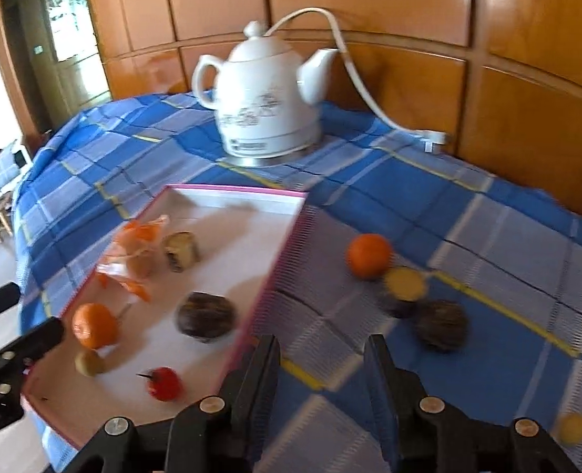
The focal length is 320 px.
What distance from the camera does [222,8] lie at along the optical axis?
57.3 centimetres

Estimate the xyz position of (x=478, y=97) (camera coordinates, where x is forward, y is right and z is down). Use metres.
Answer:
(0.361, 0.251, -0.197)

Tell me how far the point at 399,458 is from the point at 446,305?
191mm

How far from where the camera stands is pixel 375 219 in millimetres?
330

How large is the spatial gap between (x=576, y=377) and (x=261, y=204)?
1.174 ft

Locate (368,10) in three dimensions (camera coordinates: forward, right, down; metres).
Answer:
(0.390, 0.106, -0.344)

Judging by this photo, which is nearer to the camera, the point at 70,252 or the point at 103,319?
the point at 103,319

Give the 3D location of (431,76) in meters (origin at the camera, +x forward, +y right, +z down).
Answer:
(0.392, 0.195, -0.234)

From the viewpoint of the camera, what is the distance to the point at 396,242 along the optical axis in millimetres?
307

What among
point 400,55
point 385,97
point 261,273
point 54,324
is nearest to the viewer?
point 54,324

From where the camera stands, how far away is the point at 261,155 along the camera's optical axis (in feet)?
1.432

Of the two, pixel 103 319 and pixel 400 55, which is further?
pixel 400 55

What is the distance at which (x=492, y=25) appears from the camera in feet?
0.929

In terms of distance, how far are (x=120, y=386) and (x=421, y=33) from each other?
0.536 metres

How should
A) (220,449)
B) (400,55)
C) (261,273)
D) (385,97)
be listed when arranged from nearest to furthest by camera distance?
(220,449) < (261,273) < (400,55) < (385,97)

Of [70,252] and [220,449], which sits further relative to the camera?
[70,252]

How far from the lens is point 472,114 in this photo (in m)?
0.381

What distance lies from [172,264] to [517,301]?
329mm

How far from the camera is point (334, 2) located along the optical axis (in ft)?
1.361

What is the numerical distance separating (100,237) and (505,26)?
1.924 feet

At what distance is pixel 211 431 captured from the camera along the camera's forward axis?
2.58 inches

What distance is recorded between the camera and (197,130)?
0.542m

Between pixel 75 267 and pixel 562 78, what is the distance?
64.7cm
